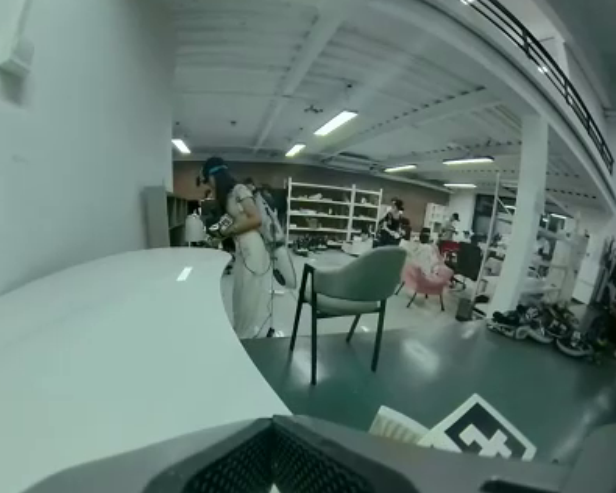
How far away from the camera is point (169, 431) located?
0.12 m

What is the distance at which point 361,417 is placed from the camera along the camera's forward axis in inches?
37.19

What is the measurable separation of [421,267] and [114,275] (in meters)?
3.66

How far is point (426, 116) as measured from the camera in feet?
11.09

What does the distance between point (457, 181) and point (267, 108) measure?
476.6 centimetres

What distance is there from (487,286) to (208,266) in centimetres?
439.2

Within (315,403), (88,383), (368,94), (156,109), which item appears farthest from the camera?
(368,94)

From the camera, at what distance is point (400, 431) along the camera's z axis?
0.23 m

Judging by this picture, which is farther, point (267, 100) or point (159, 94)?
point (267, 100)

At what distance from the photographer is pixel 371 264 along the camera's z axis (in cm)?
102.4

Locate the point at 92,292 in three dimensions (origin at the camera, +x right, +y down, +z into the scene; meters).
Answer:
(-0.419, 0.070, 0.343)

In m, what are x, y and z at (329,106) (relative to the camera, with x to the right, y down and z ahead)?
(0.383, -2.199, 3.642)

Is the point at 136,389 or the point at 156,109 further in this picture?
the point at 156,109

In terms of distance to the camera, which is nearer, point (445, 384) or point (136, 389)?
point (136, 389)

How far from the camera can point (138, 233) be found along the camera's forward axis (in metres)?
1.18

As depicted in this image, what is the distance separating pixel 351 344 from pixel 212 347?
1.58m

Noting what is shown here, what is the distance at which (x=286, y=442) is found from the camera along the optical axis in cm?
7.4

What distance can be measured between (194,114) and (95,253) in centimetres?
380.8

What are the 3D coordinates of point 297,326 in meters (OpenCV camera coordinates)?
(-0.059, 0.487, 1.378)

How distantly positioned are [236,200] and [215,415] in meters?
1.56

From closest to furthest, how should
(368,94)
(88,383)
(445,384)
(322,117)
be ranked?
(88,383) → (445,384) → (368,94) → (322,117)

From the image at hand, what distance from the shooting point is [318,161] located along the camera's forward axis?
18.319 feet

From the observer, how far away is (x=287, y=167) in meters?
5.50
